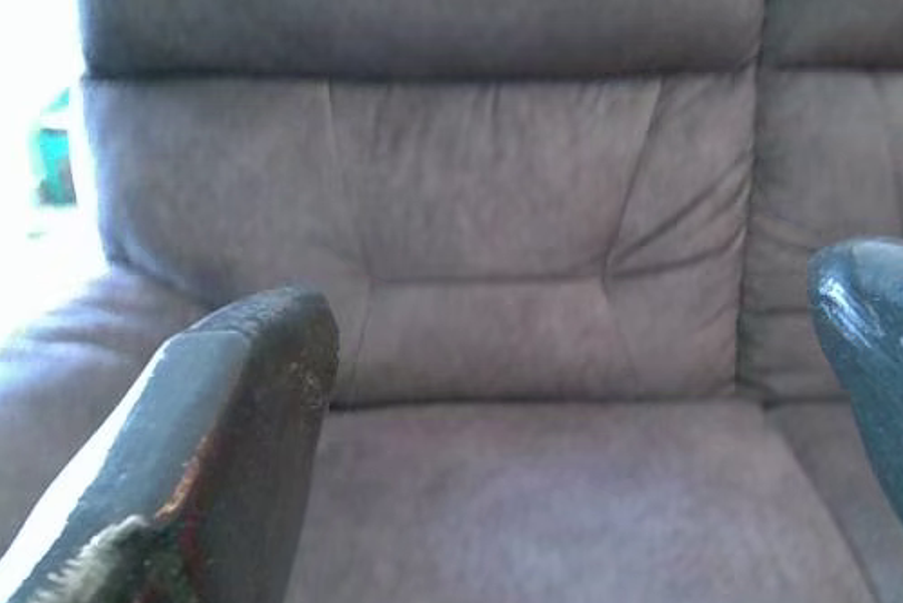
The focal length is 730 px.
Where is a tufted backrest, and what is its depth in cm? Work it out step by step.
Location: (460, 114)
Edge pixels: (89, 151), (751, 151)
Size in the image = 751 - 89 = 662 px
Actual size ≈ 63.9 cm
Depth = focal length · actual size / size in the image = 730 · 63.9 / 662 = 70.5 cm
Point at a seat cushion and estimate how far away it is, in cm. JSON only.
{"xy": [572, 558], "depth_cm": 50.8}
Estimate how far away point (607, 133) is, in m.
0.69
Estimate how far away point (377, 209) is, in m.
0.68
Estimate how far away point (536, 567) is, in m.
0.50
